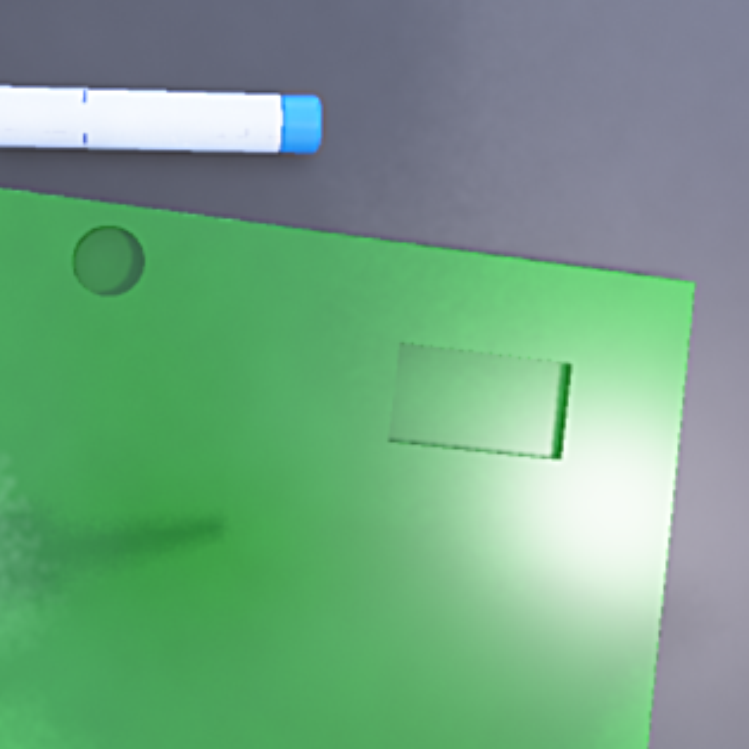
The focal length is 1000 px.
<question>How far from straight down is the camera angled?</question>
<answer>12 degrees.</answer>
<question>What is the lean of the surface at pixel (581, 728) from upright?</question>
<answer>90 degrees.</answer>
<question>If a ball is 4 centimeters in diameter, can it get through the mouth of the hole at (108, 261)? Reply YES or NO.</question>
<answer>NO.</answer>
